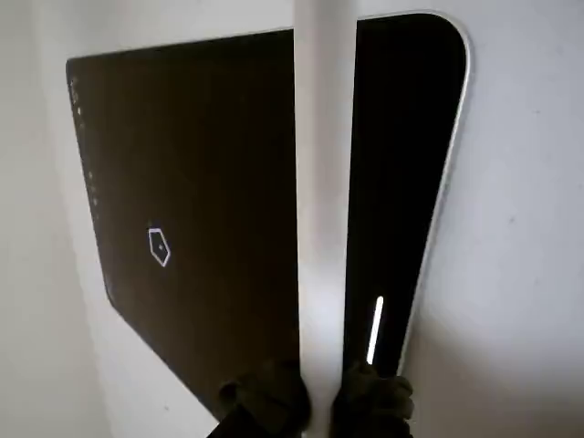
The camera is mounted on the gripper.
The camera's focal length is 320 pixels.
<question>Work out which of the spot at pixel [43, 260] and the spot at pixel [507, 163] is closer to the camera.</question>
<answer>Going with the spot at pixel [507, 163].</answer>
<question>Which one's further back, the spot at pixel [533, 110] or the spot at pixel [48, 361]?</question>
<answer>The spot at pixel [48, 361] sits farther back.</answer>
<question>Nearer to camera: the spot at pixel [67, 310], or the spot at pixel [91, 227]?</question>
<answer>The spot at pixel [91, 227] sits closer.</answer>
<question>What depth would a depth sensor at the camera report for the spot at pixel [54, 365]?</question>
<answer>It's about 0.419 m away.</answer>
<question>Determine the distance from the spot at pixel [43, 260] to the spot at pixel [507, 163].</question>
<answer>About 0.443 m.</answer>
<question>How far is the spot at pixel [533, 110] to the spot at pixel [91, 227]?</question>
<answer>Around 0.349 m.</answer>
